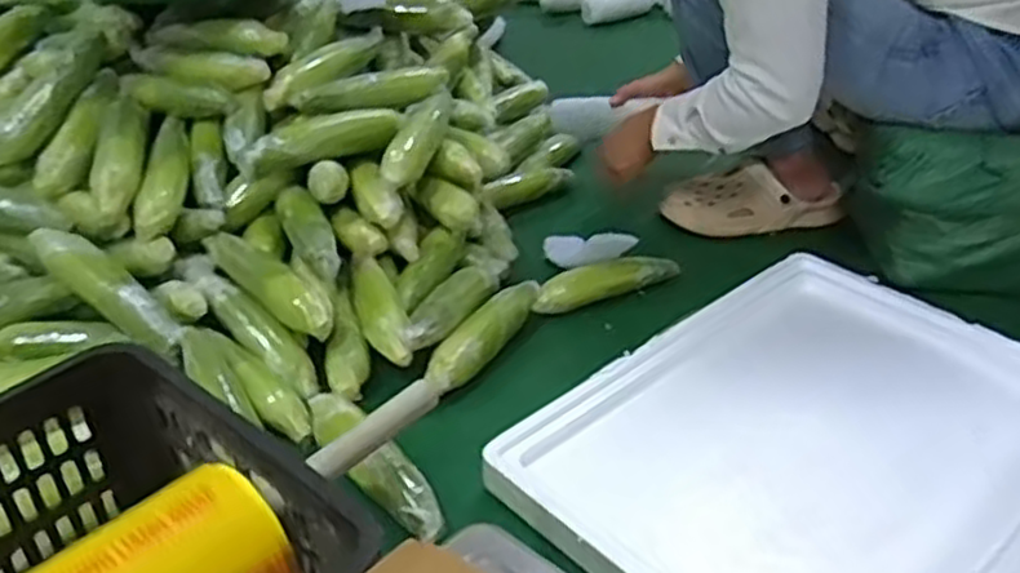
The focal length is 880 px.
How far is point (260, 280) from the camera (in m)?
1.058
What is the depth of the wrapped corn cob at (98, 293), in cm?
101.5
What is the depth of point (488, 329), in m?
1.068
